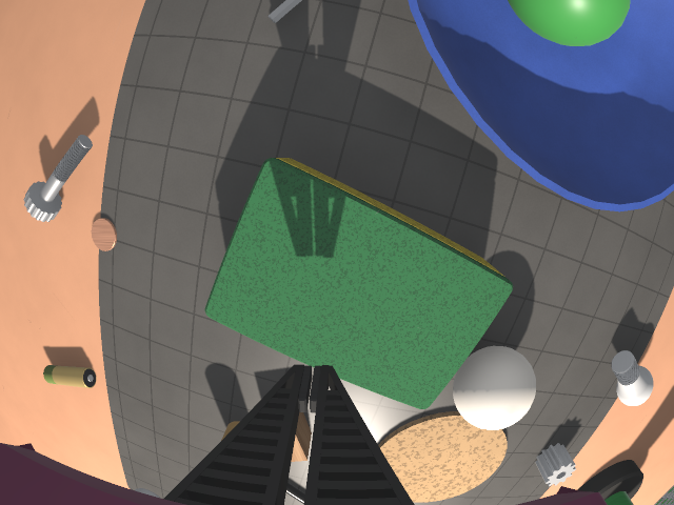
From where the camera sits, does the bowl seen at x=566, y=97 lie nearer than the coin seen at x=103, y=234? Yes
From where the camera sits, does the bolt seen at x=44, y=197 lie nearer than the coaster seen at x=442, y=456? Yes
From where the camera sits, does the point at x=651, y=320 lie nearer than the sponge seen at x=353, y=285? No
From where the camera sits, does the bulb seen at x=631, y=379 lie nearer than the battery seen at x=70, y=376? Yes
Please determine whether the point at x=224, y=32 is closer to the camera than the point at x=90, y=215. Yes
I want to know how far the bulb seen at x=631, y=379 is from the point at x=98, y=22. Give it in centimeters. 37.8 cm
